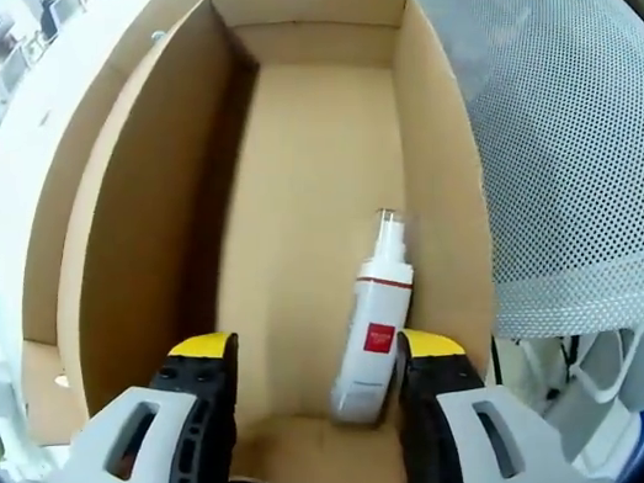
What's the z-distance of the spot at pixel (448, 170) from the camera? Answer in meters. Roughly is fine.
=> 0.11 m
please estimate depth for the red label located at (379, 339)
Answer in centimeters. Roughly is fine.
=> 13 cm
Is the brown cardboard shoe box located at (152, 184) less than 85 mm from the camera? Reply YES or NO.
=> NO
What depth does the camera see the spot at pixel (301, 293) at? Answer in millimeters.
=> 158 mm
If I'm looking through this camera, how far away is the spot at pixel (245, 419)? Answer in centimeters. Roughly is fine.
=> 14 cm
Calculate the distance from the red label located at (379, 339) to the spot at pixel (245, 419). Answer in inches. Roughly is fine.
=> 4 in
